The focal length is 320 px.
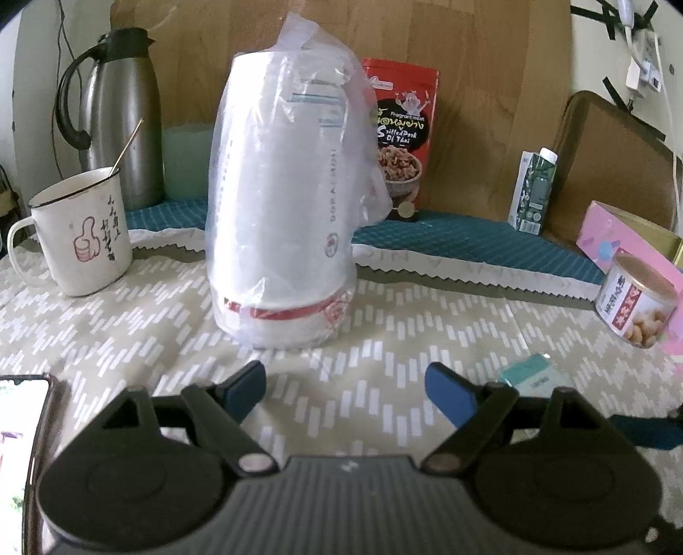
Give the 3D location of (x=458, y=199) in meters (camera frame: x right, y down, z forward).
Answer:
(0.166, -0.139, 0.451)

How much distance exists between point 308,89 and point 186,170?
333mm

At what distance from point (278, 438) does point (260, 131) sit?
131 mm

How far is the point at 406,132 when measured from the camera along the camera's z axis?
1.019ft

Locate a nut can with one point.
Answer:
(636,299)

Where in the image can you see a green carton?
(533, 192)

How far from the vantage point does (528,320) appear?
211 millimetres

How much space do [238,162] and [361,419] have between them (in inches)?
5.02

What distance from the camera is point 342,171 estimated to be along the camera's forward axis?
0.485 ft

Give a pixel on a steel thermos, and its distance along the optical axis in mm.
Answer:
(124, 119), 278 mm

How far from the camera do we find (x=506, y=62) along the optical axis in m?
0.327

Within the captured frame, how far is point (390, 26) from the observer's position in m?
0.317

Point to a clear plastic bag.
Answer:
[281,213]

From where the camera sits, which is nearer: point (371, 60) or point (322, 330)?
point (322, 330)

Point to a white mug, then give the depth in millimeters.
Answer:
[81,238], 164 millimeters

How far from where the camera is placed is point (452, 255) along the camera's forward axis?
0.290m

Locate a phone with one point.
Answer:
(21, 427)

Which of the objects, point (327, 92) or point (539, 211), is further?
point (539, 211)

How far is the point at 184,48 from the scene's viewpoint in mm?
324

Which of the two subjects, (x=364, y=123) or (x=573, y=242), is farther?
(x=573, y=242)

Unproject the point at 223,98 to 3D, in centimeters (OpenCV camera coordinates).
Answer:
(-5.9, -9.0, 12.0)

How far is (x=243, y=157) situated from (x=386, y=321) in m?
0.127

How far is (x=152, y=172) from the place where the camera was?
341 mm
